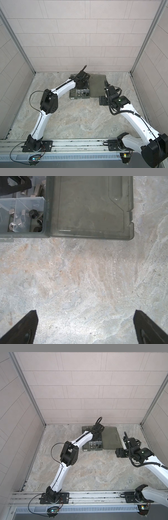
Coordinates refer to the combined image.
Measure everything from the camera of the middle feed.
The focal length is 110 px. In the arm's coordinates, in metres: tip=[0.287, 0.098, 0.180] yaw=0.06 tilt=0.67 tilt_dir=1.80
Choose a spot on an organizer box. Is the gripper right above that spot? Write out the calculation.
Organizer box: pixel (7, 235)
Going straight down, the gripper lands at: (93, 291)
Error right in the picture ~ -0.193 m
Error up in the picture ~ 0.121 m
Picture right, in the arm's axes = (cos(yaw), sin(yaw)) = (cos(0.06), sin(0.06)) = (0.998, 0.060)
Picture up, in the arm's axes = (-sin(yaw), cos(yaw)) = (-0.060, 0.998)
Move = error right * picture right + error up * picture up = -0.193 * (0.998, 0.060) + 0.121 * (-0.060, 0.998) = (-0.200, 0.109) m
Goal = tip + move = (0.287, 0.098) + (-0.200, 0.109) = (0.087, 0.207) m
Distance to move = sqrt((-0.200)**2 + 0.109**2) = 0.228 m
Lined up (within 0.02 m)? 0.228 >= 0.02, so no
